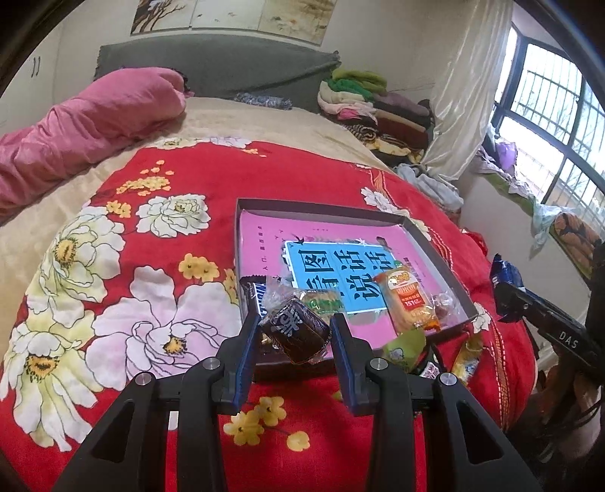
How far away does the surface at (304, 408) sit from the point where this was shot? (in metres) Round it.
0.15 metres
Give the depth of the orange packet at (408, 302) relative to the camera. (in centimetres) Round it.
23 centimetres
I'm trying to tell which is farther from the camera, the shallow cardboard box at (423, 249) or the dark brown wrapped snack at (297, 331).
the shallow cardboard box
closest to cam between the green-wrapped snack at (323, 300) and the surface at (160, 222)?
the green-wrapped snack at (323, 300)
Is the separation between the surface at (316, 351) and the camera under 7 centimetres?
no
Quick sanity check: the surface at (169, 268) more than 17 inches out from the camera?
no
